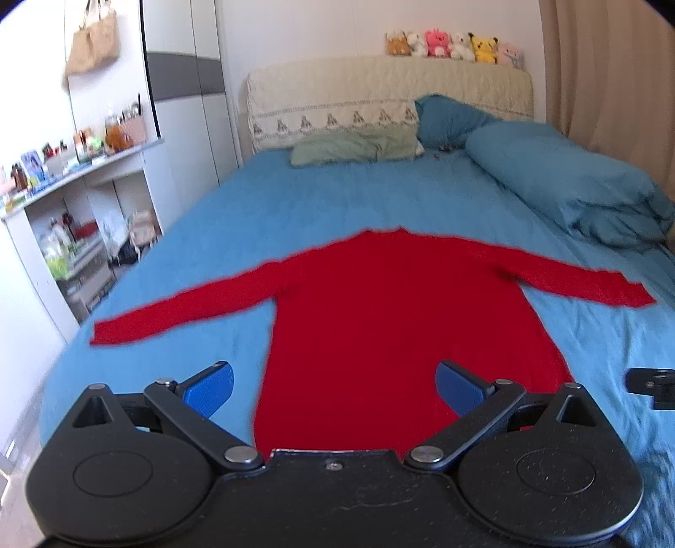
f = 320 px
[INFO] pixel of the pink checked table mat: not visible
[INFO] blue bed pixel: [295, 211]
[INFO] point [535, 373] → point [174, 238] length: 0.932 m
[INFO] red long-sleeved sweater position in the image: [392, 312]
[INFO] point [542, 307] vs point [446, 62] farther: point [446, 62]
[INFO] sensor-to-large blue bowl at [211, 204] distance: not found
